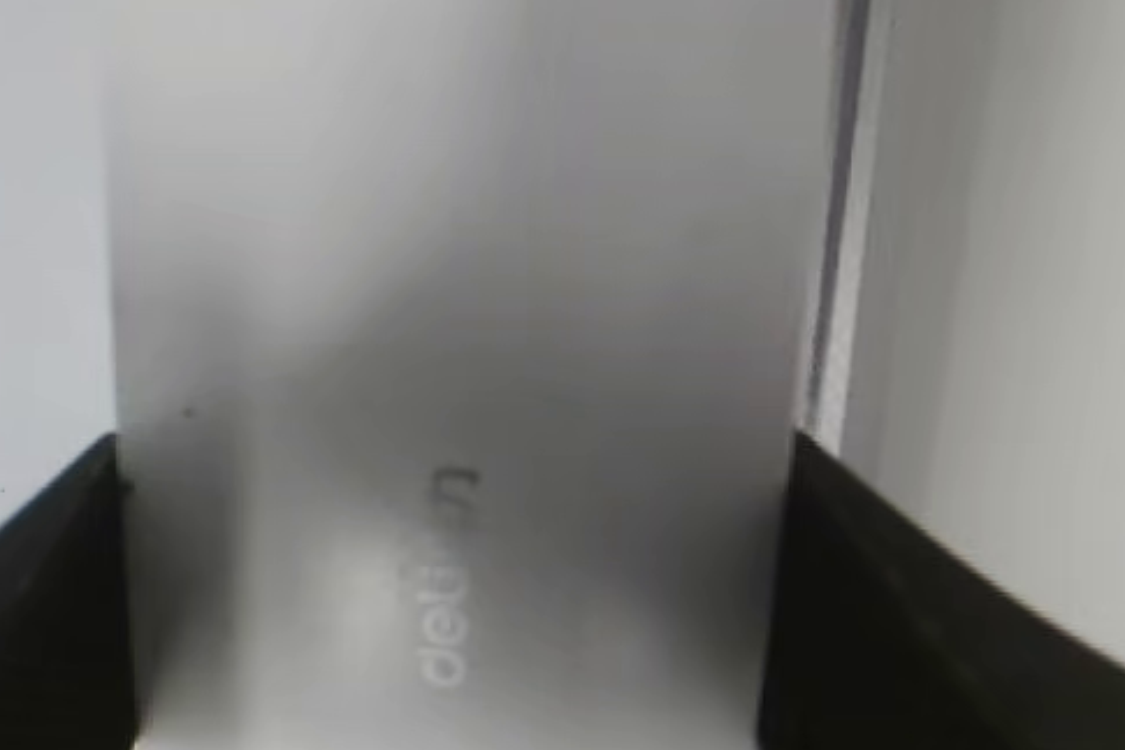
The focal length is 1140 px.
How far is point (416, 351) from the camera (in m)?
0.10
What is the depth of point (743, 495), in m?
0.11
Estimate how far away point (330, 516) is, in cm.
10.9
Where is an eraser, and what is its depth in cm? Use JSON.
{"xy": [462, 328], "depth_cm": 10.5}
